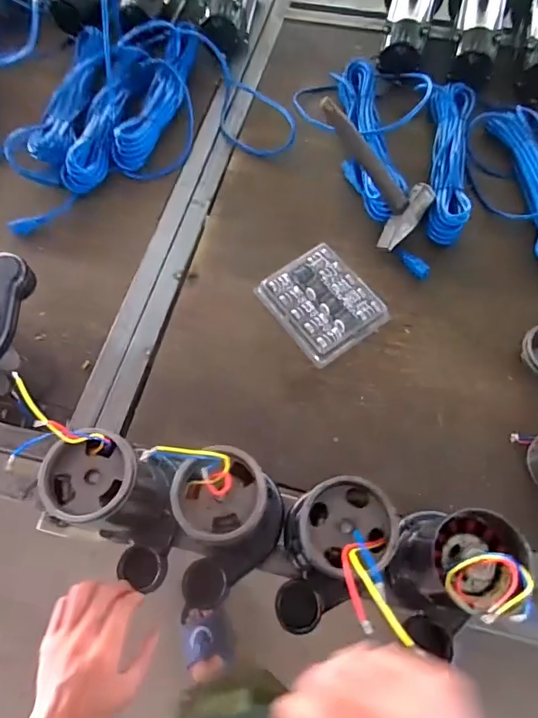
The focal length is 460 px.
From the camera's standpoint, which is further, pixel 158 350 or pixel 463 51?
pixel 463 51

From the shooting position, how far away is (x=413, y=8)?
0.948 m

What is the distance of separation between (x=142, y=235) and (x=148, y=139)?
18.0 centimetres

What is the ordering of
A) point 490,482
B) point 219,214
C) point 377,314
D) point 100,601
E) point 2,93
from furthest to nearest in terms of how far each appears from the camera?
point 2,93 → point 219,214 → point 377,314 → point 490,482 → point 100,601

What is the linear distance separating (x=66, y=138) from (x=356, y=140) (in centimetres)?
54.5

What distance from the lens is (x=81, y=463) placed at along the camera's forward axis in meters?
0.473

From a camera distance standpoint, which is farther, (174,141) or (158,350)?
(174,141)

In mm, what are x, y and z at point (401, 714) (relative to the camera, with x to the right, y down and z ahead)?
(73, 197, 256)

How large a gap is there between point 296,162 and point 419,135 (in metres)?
0.253

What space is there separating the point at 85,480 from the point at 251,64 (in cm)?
94.8

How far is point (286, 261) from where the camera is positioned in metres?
0.775

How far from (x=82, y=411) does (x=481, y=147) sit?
0.843 metres

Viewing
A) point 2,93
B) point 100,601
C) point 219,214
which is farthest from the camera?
point 2,93

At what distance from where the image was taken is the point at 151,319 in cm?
73.6

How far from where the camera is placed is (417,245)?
2.683 feet

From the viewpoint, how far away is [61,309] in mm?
782

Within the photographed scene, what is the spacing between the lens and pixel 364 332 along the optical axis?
71.9 centimetres

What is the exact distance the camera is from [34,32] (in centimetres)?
86.6

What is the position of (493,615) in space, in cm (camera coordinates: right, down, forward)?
(17.2, 19.6, 35.4)

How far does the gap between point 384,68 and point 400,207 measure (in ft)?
1.170

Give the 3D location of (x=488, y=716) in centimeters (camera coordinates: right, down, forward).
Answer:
(63.1, 102.7, 132.8)

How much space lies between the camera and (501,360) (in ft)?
2.285
